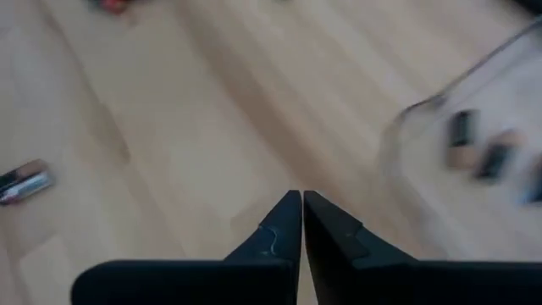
Right now, the black-and-copper battery located at (29, 178) is 28.2 centimeters from the gripper tips.
